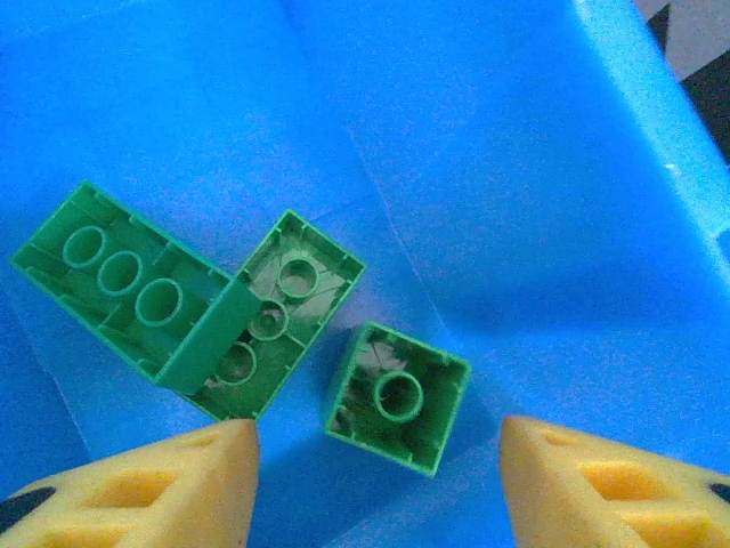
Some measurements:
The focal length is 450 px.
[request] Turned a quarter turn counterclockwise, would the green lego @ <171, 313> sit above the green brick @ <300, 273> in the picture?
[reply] no
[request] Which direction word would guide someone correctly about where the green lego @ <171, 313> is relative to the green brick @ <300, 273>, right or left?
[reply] left
